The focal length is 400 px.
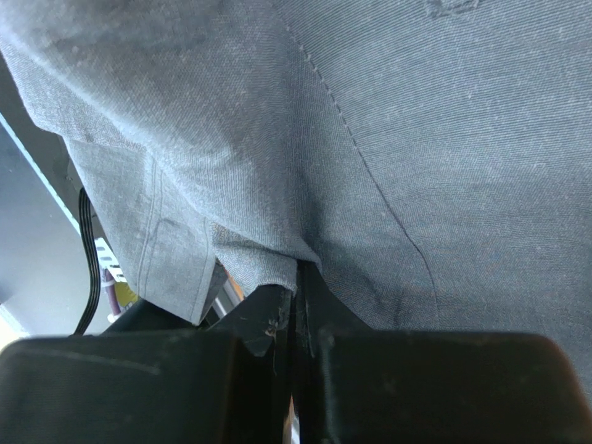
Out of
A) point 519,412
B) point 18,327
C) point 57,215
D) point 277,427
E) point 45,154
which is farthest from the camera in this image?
point 18,327

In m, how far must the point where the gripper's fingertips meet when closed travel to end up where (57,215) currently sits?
0.293

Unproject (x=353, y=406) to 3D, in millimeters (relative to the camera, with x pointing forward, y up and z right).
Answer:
(31, -14, 5)

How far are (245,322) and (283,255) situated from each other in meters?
0.060

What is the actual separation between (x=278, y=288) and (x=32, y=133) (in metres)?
0.278

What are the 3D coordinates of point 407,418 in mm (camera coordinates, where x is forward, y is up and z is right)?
(30, -15, 8)

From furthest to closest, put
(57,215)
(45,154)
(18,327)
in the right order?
(18,327), (57,215), (45,154)

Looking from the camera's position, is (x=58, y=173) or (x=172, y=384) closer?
(x=172, y=384)

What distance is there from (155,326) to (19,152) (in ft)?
0.606

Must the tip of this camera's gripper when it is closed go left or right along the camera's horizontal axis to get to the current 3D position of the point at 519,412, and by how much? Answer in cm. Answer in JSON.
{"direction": "right", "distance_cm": 1.7}

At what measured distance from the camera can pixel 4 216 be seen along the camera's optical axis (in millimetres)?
411

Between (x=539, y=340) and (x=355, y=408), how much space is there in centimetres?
1.8

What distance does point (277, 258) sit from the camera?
0.466ft

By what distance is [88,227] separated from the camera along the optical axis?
1.063 feet

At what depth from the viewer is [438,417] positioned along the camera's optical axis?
0.099 ft

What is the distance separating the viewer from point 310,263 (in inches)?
5.28

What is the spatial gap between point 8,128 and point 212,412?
0.362m

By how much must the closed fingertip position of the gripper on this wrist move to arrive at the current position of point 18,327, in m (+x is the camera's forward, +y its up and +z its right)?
(0.482, -0.152, -0.444)

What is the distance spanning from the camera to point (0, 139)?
0.323 meters

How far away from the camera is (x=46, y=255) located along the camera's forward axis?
1.370 feet

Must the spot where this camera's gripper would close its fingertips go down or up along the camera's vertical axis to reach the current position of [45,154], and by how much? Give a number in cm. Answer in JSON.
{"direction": "up", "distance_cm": 6.8}

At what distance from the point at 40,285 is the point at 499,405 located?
0.558 metres

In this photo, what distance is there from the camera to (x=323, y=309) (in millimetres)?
93

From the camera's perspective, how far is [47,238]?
0.390 m

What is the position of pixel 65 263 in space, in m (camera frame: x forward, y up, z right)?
(0.402, -0.042, -0.234)

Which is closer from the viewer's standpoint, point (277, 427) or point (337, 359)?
point (337, 359)
